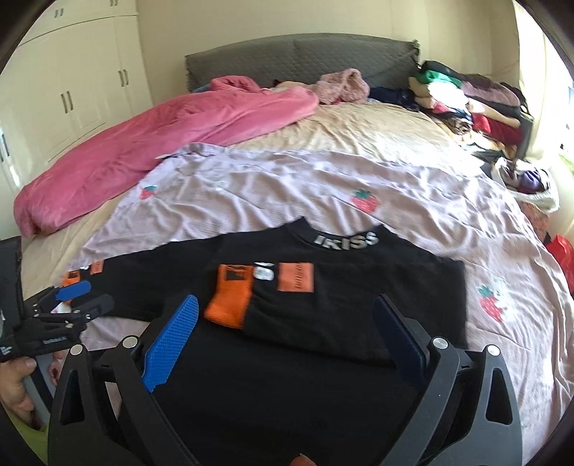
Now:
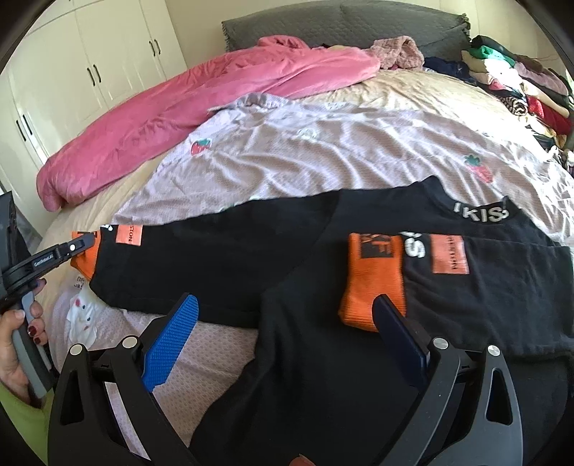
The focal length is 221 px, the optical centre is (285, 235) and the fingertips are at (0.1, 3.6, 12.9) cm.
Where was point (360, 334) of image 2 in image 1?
[218, 328]
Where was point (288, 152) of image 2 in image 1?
[204, 202]
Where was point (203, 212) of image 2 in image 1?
[142, 249]
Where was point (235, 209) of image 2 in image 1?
[160, 248]
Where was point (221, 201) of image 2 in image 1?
[154, 241]
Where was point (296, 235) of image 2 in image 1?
[191, 266]
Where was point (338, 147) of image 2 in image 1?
[238, 197]
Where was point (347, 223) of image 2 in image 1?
[224, 257]
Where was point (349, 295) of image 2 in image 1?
[212, 303]
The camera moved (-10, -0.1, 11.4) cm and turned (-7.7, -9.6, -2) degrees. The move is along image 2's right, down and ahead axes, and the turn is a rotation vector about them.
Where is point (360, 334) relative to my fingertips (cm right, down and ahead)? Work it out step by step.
Same point in image 1: (218, 328)
Lens distortion: too large to triangulate
Estimated depth ≈ 14.8 cm
Right of the camera ≈ 5.7 cm
Down from the camera ≈ 7.6 cm
From the fingertips = (right, down, depth) − fingertips = (5.7, 7.6, 14.8) − (0.1, 3.6, 12.9) = (5.6, 4.0, 1.9) cm
If I closed now, would that point be between the fingertips? no
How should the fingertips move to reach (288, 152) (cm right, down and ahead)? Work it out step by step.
Same point in image 1: (204, 202)
Lens distortion: too large to triangulate
Estimated depth ≈ 33.7 cm
Right of the camera ≈ 0.6 cm
Down from the camera ≈ -13.3 cm
From the fingertips = (right, down, depth) − fingertips = (0.6, -13.3, 33.7) − (0.1, 3.6, 12.9) = (0.5, -16.9, 20.8) cm
If I closed now, would that point be between the fingertips? no
